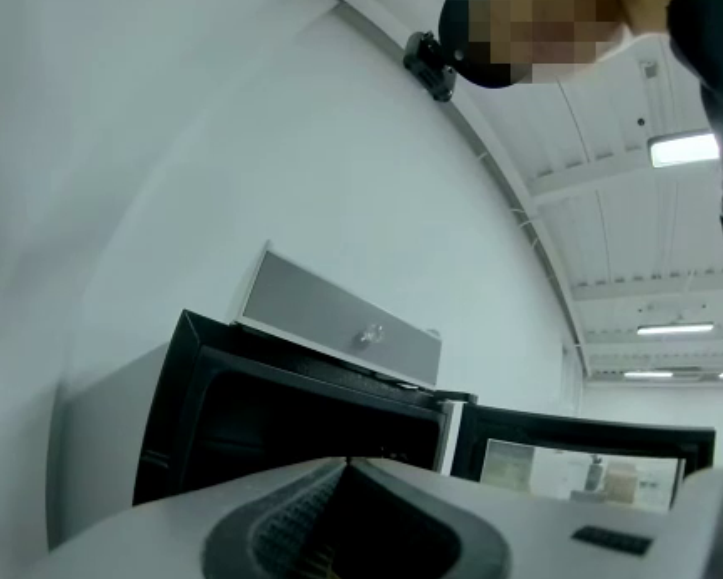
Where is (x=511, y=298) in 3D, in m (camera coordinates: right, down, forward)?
(0.990, 0.038, 1.565)

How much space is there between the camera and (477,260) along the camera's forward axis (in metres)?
1.28

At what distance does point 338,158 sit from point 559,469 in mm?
881

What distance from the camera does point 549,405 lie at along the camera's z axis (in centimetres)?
205.5

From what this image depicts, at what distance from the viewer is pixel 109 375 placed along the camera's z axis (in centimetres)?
29.3

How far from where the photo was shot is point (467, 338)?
1.08 m

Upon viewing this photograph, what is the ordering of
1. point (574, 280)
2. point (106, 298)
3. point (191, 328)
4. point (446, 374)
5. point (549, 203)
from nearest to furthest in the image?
point (191, 328)
point (106, 298)
point (446, 374)
point (549, 203)
point (574, 280)

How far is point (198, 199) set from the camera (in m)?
0.46

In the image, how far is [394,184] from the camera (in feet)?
2.99

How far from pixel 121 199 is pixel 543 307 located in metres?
2.83

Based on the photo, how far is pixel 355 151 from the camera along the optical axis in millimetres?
812

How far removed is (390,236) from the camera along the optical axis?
2.758 ft

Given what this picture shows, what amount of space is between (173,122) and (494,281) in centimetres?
154.6

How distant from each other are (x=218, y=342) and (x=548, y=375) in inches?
110.78

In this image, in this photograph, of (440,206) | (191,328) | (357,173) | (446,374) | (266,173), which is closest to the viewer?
(191,328)

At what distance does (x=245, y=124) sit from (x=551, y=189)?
216.9 cm

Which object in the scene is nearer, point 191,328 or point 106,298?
point 191,328

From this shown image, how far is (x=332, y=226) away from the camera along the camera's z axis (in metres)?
0.69

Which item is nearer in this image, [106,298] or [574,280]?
[106,298]

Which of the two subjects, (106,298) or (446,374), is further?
(446,374)

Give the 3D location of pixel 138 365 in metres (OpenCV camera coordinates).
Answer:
(-0.387, 0.120, 0.330)

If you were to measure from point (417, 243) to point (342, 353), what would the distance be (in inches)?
30.82

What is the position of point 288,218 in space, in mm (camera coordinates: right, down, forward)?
(-174, -176, 599)
